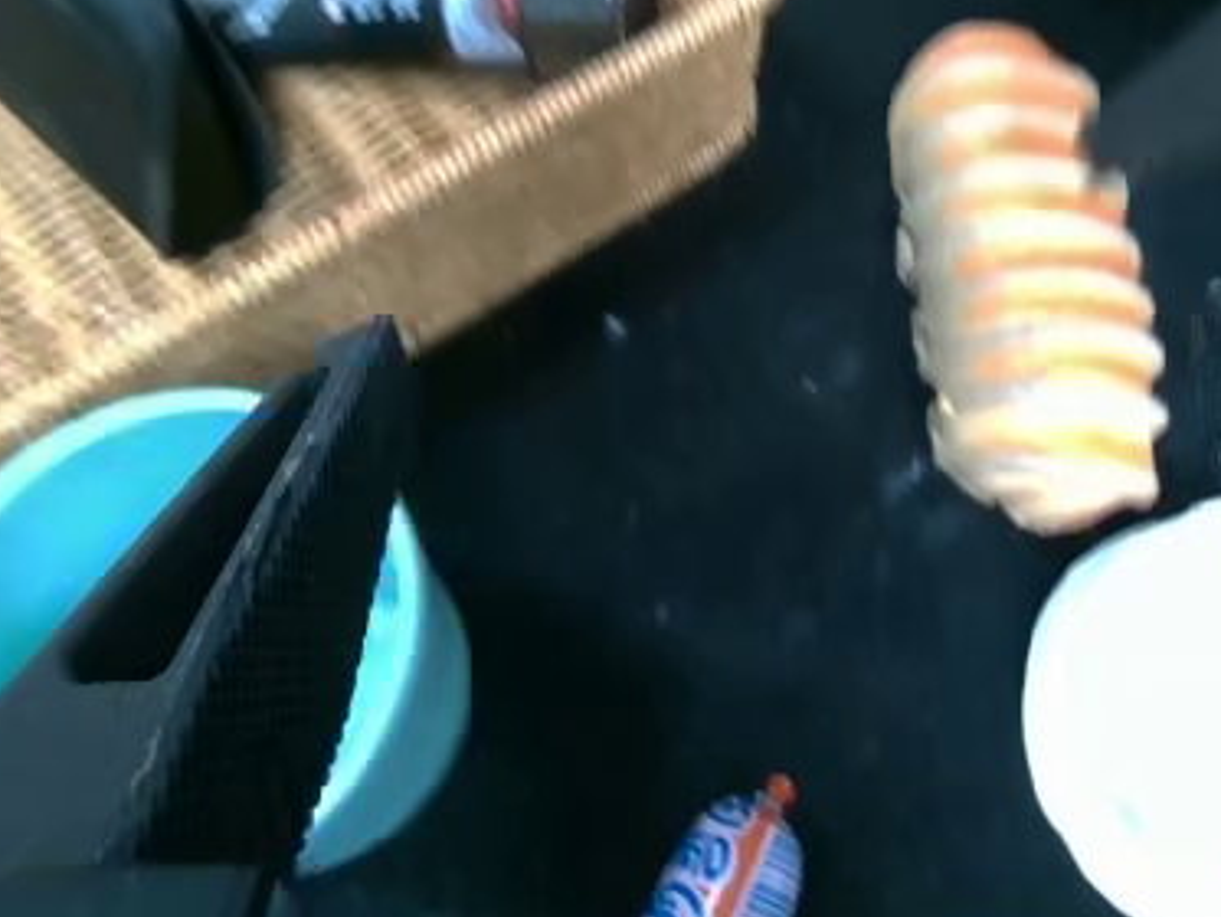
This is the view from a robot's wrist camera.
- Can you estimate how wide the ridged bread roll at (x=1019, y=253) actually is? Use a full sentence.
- In reality, the ridged bread roll at (x=1019, y=253) is 5.8 centimeters wide.
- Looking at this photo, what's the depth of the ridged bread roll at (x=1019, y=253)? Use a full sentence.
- Along the camera's viewing axis, the ridged bread roll at (x=1019, y=253) is 26.6 centimeters out.
